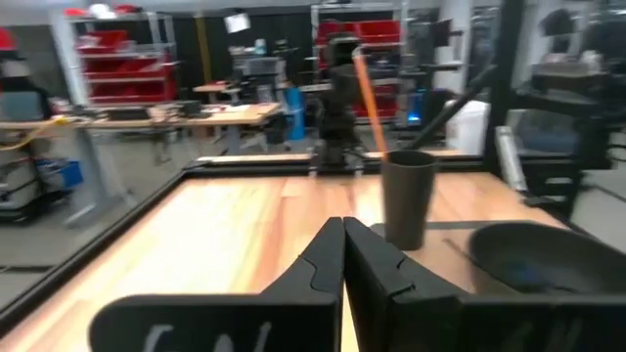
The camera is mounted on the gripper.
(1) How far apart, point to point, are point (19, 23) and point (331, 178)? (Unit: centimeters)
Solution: about 513.8 centimeters
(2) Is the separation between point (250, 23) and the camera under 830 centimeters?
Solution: yes
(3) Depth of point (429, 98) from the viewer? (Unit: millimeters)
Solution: about 3591 millimeters
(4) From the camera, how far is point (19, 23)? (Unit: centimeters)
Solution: about 382.9 centimeters
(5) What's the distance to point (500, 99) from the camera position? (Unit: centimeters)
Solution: about 68.2 centimeters
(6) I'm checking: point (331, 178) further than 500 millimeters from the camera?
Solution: yes
